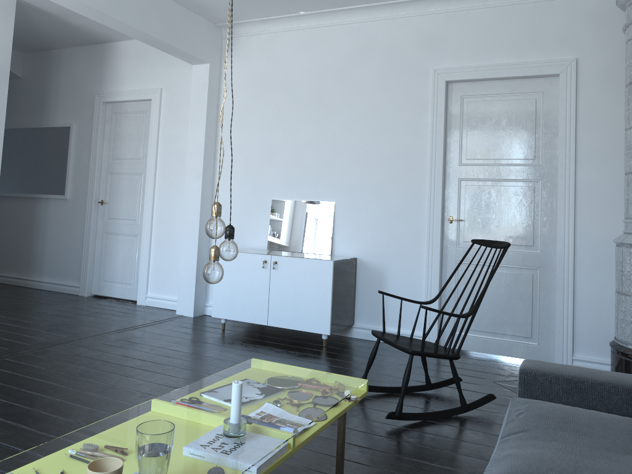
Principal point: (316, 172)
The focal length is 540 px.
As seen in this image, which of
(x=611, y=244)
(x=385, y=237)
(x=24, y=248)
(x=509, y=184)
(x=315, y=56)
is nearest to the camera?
(x=611, y=244)

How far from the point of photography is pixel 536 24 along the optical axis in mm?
4559

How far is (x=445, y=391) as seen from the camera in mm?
3566

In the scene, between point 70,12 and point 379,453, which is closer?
point 379,453

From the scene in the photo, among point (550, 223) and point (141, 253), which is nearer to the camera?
point (550, 223)

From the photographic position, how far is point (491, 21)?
4.72m

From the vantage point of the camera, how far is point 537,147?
4.53m

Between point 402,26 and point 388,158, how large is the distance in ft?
4.06

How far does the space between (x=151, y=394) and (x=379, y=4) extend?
3.76 m

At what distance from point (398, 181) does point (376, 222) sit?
1.41 ft

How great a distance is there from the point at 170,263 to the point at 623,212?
4.42 metres

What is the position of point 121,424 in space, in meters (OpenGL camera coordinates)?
(-2.43, -3.15, -6.78)

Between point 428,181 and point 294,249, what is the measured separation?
4.81ft

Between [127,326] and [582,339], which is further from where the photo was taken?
[127,326]

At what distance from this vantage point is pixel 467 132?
478 cm

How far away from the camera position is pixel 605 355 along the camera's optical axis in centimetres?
413

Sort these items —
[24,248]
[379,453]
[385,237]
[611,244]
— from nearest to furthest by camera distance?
[379,453], [611,244], [385,237], [24,248]

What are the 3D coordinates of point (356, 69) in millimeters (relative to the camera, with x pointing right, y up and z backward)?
(390, 990, -5237)

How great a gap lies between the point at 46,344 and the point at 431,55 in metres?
4.01

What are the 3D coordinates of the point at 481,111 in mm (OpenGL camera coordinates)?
(1445, 530, -4740)

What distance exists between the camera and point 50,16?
5865mm

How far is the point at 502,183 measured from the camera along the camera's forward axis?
462cm

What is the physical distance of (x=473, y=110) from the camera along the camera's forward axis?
15.6 feet
